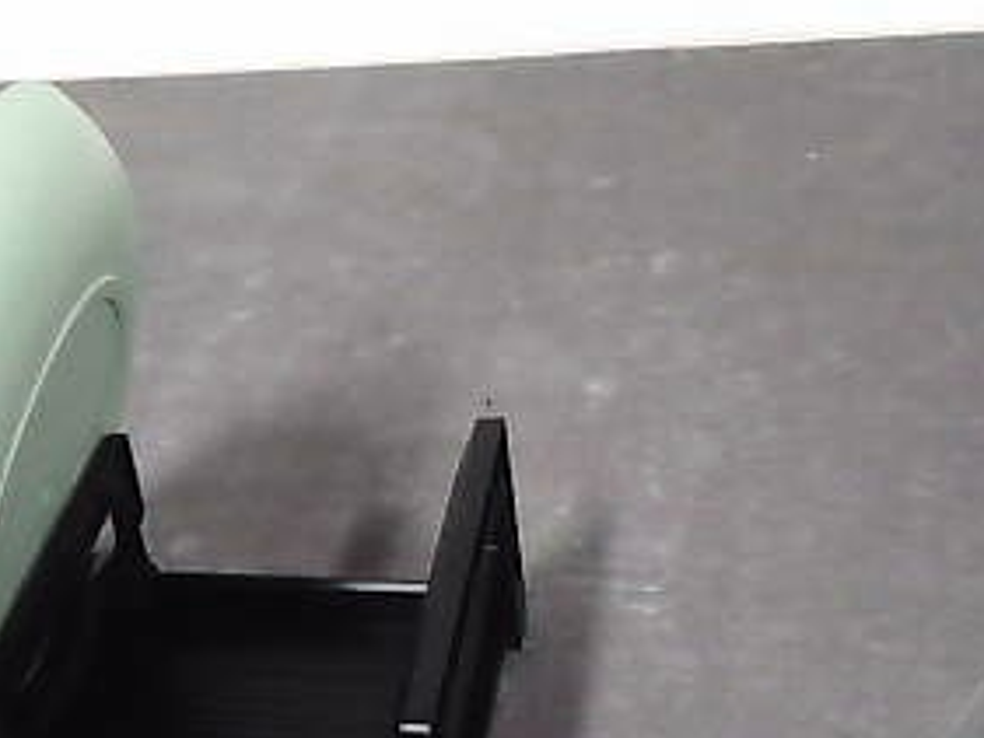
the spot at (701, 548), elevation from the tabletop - 0.000m
